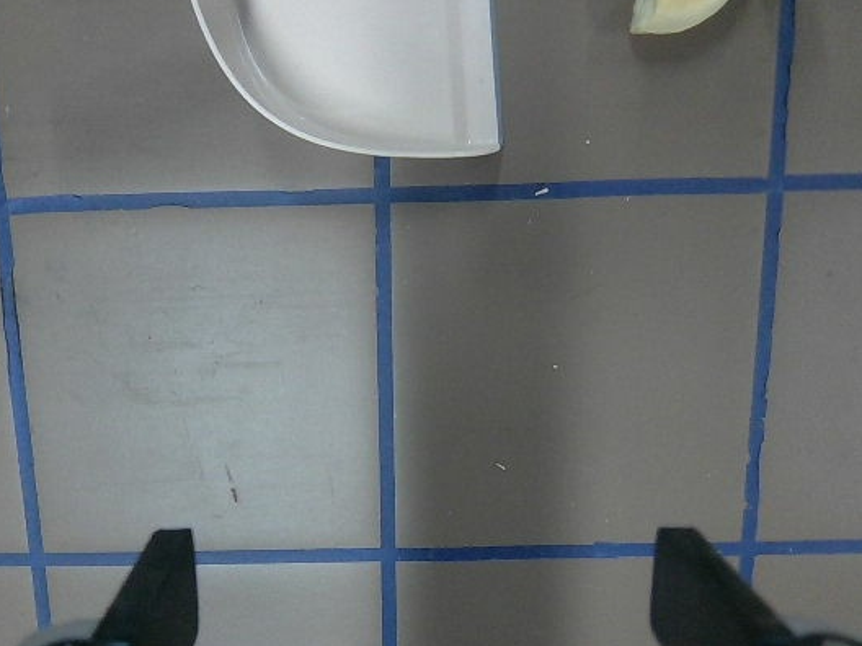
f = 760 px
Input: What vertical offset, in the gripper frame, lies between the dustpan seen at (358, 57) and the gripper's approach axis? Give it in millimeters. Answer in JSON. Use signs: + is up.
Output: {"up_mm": 148}
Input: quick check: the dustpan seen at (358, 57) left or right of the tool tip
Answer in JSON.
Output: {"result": "left"}
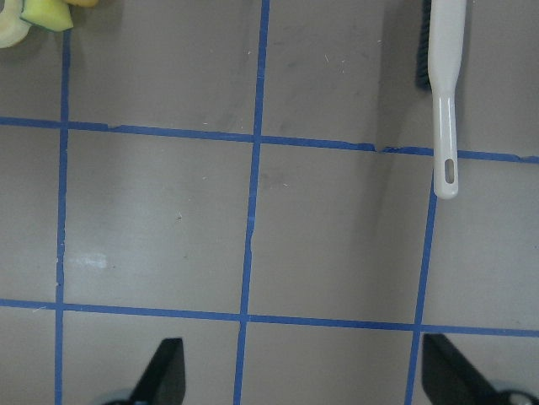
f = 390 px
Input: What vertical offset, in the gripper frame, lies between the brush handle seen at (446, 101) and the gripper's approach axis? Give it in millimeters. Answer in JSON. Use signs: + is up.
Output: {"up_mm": 144}
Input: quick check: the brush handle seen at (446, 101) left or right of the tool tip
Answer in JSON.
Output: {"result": "right"}
